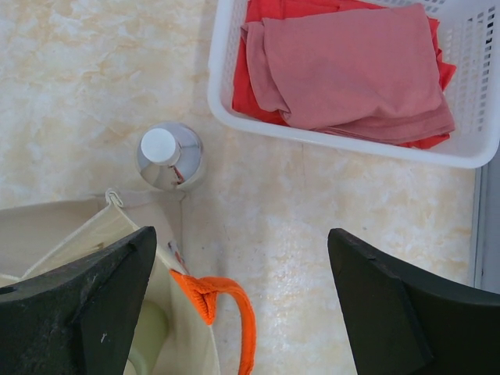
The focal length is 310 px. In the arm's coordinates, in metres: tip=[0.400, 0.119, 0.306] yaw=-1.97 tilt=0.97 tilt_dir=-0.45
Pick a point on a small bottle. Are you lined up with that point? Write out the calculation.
Small bottle: at (170, 160)
Where the gripper would land if lowered straight down: (228, 223)
Error right in the image ≈ -0.057 m
Error up in the image ≈ 0.058 m
Image right, in the arm's axes = (cos(yaw), sin(yaw)) = (cos(-1.97), sin(-1.97)) = (-0.389, -0.921)
Image up, in the arm's axes = (-sin(yaw), cos(yaw)) = (0.921, -0.389)
Move = error right × image right + error up × image up = -0.057 × (-0.389, -0.921) + 0.058 × (0.921, -0.389) = (0.076, 0.030) m
Target = tip + move = (0.400, 0.119) + (0.076, 0.030) = (0.476, 0.149) m
Distance to move = √(0.076² + 0.030²) = 0.082 m
Lined up (within 0.02 m)? 0.082 ≥ 0.02, so no
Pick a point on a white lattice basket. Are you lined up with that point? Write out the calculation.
White lattice basket: at (469, 42)
Where the gripper would land if lowered straight down: (228, 223)
Error right in the image ≈ 0.315 m
Error up in the image ≈ 0.244 m
Image right, in the arm's axes = (cos(yaw), sin(yaw)) = (cos(-1.97), sin(-1.97)) = (-0.389, -0.921)
Image up, in the arm's axes = (-sin(yaw), cos(yaw)) = (0.921, -0.389)
Move = error right × image right + error up × image up = 0.315 × (-0.389, -0.921) + 0.244 × (0.921, -0.389) = (0.102, -0.385) m
Target = tip + move = (0.400, 0.119) + (0.102, -0.385) = (0.502, -0.266) m
Distance to move = √(0.102² + (-0.385)²) = 0.398 m
Lined up (within 0.02 m)? 0.398 ≥ 0.02, so no
